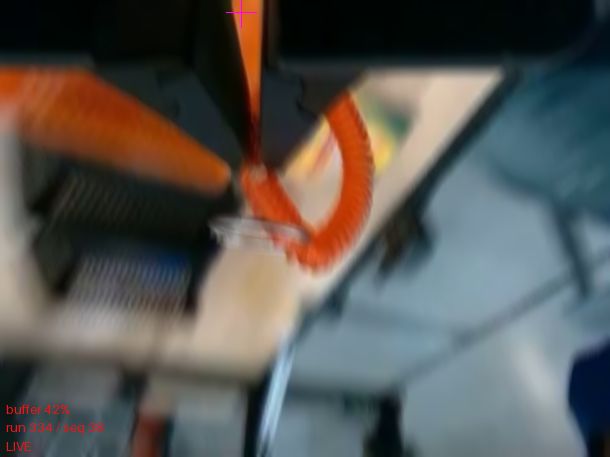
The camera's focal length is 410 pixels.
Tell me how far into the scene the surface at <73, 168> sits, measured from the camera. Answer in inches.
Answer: ~13.3 inches
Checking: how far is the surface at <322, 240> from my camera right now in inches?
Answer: ~4.5 inches
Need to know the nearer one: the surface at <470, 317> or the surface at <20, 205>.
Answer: the surface at <20, 205>
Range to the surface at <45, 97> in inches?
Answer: ~9.8 inches
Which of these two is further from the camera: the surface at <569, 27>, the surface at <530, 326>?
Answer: the surface at <530, 326>
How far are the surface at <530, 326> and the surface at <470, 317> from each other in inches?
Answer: ~15.5 inches
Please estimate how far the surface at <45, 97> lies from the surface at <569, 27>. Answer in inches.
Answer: ~11.4 inches
